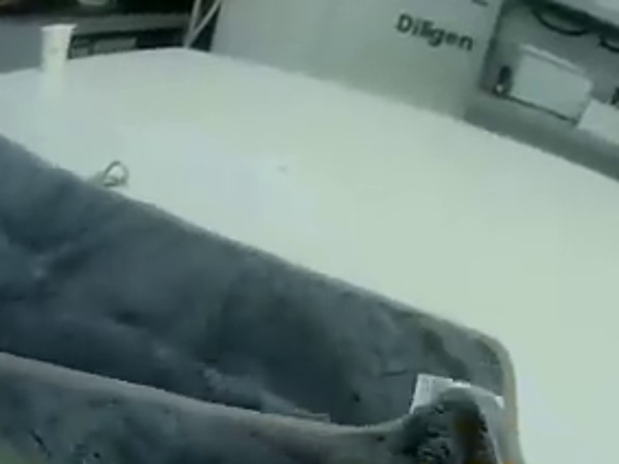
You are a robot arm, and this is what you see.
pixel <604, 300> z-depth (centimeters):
35.4
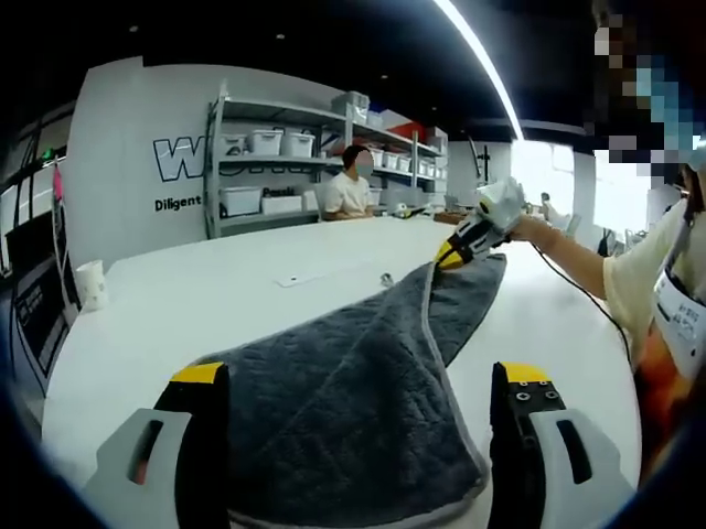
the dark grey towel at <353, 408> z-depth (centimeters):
15.5
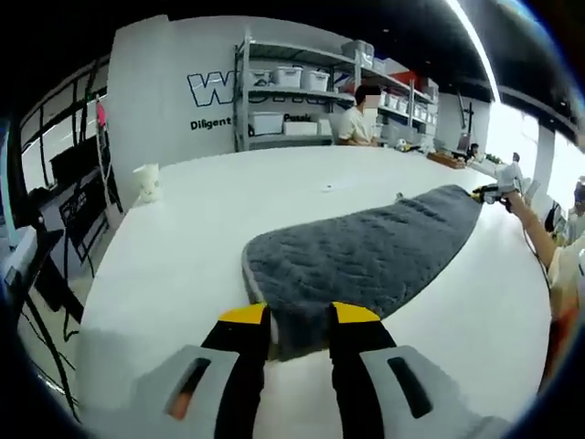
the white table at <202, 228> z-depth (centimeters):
28.8
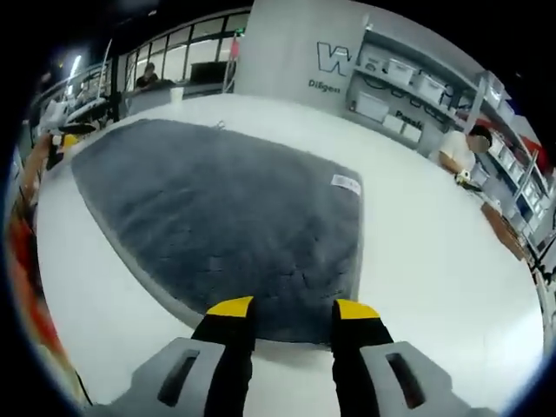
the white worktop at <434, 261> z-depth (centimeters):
20.1
